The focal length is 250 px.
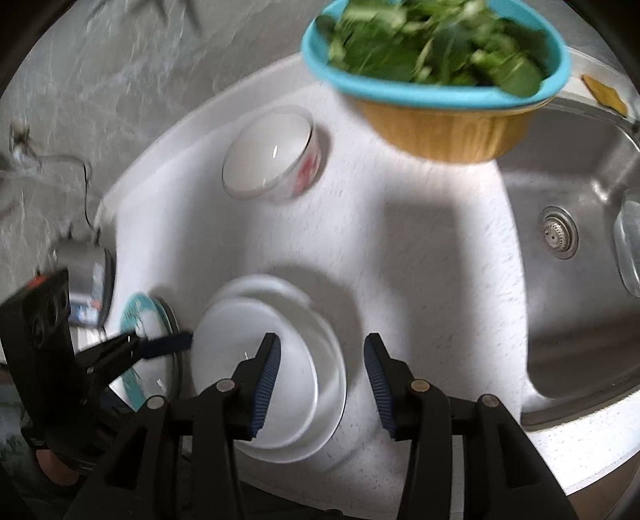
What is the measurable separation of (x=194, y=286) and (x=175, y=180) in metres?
0.261

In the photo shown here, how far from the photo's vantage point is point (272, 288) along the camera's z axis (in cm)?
17.9

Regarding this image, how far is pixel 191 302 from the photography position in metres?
0.311

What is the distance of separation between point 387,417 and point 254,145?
0.306 metres

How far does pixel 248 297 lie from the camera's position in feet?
0.568

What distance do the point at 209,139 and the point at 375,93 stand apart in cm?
39.4

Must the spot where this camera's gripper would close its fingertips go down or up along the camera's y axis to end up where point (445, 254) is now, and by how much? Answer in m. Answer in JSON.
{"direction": "up", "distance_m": 0.057}

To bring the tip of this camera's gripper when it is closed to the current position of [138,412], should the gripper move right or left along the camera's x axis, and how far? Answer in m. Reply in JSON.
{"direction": "left", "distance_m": 0.061}

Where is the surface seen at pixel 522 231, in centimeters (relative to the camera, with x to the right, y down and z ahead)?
(18.4, -4.2, 16.6)

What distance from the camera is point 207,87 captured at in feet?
0.975

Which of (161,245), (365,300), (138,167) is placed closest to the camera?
(365,300)

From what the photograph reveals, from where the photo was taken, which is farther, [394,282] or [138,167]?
[138,167]

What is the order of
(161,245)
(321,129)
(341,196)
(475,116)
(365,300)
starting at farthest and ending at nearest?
(161,245), (321,129), (341,196), (365,300), (475,116)

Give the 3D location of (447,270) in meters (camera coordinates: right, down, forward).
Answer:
(0.109, -0.006, 0.192)

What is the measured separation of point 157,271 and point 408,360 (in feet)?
1.370

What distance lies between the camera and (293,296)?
0.588ft

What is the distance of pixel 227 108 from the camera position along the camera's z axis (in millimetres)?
345

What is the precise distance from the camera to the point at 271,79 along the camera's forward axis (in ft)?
0.964

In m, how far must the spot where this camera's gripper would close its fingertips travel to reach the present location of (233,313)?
0.078

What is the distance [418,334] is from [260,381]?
15.2 cm

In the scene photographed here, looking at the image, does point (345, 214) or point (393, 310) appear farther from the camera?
point (345, 214)

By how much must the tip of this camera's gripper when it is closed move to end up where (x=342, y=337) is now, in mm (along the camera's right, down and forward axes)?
(18, 17, 89)

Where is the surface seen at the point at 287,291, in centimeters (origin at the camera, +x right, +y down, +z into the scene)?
(-2.5, 1.0, 18.0)

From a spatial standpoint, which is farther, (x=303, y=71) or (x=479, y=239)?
(x=303, y=71)

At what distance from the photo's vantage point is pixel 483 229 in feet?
0.602

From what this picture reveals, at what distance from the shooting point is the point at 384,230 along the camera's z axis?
0.222m

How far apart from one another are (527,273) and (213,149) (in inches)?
19.36
